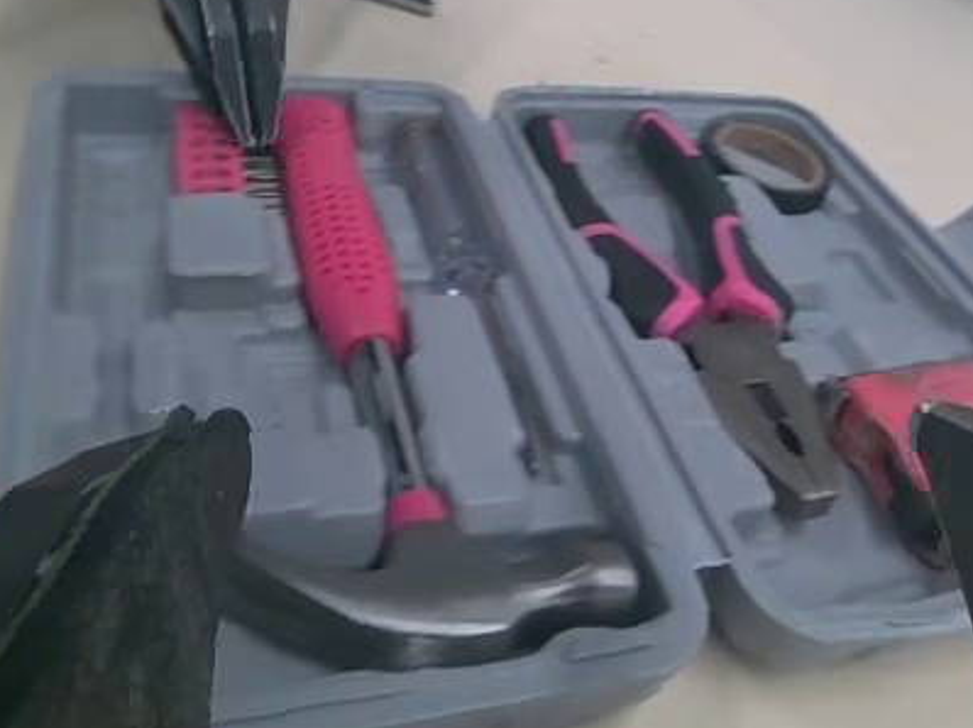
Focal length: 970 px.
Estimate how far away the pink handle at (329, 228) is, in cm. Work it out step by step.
Actual size: about 2.2 cm
Endpoints: (294, 236), (380, 217)
Size in the image = sqrt((380 - 294)^2 + (236 - 217)^2) = 88 px
Depth = focal length * actual size / size in the image = 970 * 2.2 / 88 = 24.2 cm
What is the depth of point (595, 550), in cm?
18.3
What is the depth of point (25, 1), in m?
0.321
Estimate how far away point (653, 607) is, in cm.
17.6
